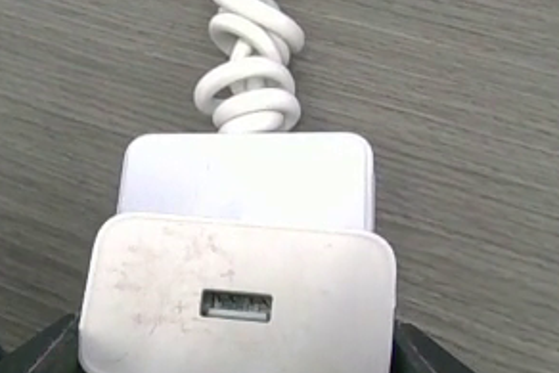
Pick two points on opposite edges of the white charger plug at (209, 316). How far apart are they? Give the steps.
Physical size ≈ 5.3 cm
Edges: (83, 305), (392, 333)
Size in pixels = √((392 - 83)² + (333 - 305)²) = 310 px
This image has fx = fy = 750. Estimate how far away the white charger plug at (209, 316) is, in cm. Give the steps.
Distance = focal length · physical size / size in pixels = 750 · 5.3 / 310 = 12.8 cm
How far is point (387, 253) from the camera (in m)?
0.128
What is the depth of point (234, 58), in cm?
25.4
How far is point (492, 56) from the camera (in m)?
0.266
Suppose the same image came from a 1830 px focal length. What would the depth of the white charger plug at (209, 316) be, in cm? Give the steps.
Distance = focal length · physical size / size in pixels = 1830 · 5.3 / 310 = 31.3 cm
